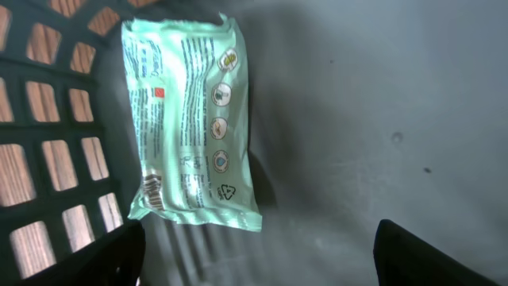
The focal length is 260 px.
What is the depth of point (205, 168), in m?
0.14
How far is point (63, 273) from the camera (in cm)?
6.1
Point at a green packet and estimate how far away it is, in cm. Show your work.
Pixel: (186, 56)
Endpoints: (187, 21), (195, 224)
Span in pixels = sqrt((195 - 187)**2 + (224 - 21)**2) = 203 px
Actual span ~ 11.4 cm
Distance = focal length * actual span / span in pixels = 260 * 11.4 / 203 = 14.6 cm
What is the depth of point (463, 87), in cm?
15.5
